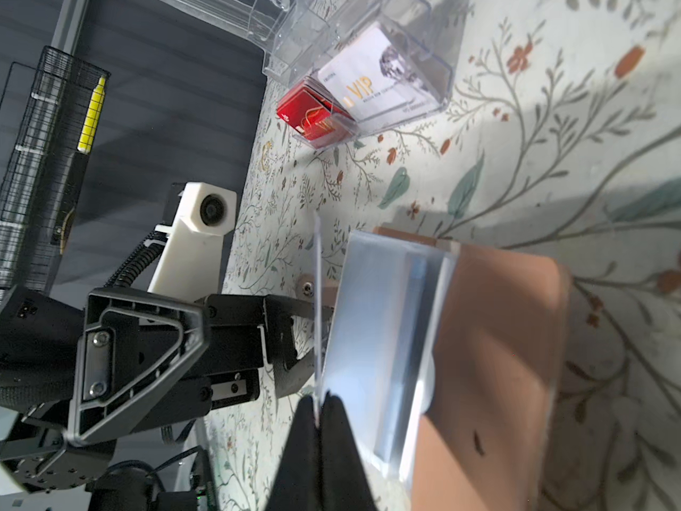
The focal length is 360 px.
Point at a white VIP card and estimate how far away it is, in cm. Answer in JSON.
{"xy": [374, 81], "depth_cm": 22.4}
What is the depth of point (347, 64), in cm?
22.9
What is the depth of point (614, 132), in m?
0.12
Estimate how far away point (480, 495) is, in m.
0.10
